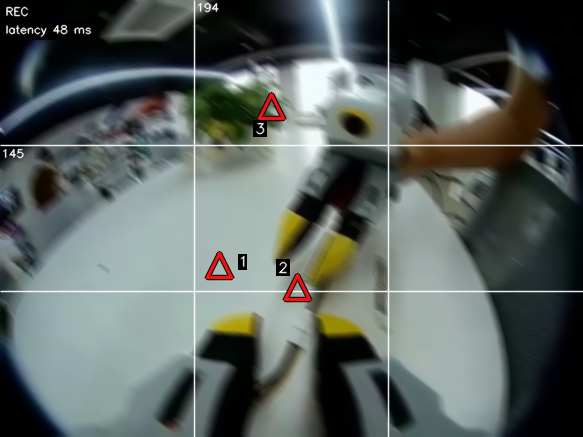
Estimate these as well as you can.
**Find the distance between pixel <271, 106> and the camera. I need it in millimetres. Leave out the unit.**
579

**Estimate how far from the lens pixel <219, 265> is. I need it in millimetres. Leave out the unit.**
230

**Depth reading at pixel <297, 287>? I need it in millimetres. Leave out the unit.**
194

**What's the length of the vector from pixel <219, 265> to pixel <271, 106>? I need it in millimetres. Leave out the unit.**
590

